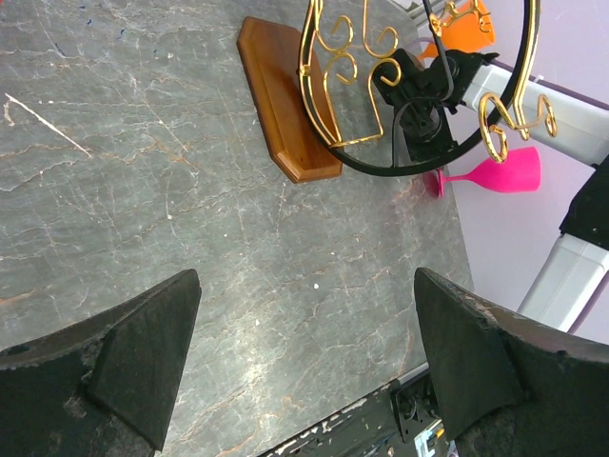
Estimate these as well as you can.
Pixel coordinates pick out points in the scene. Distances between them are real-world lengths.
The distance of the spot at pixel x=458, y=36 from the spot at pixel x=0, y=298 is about 0.730 metres.
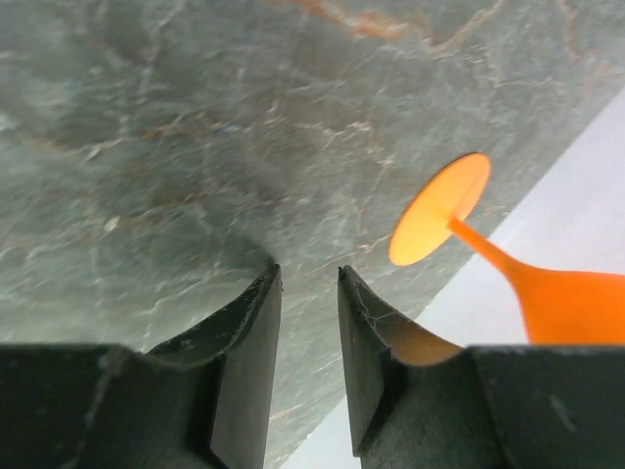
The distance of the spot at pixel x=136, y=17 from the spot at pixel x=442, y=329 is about 0.354 metres.
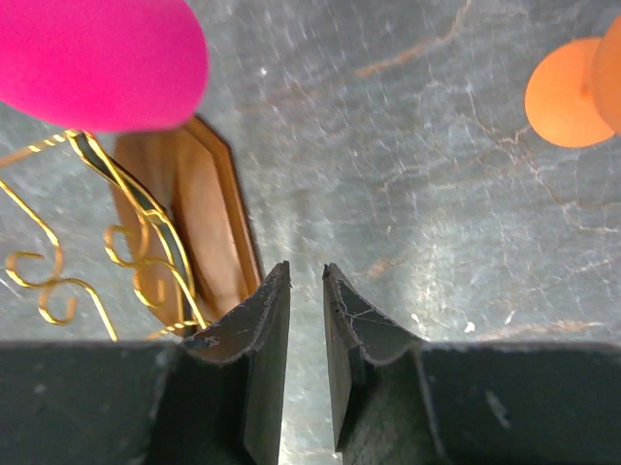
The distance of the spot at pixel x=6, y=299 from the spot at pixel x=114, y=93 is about 0.449 metres.
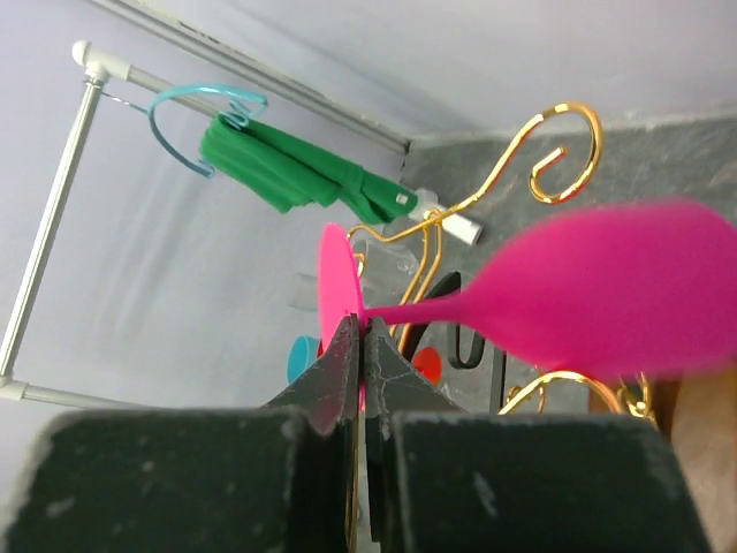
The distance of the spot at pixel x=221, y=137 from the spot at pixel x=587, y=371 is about 0.556 metres.
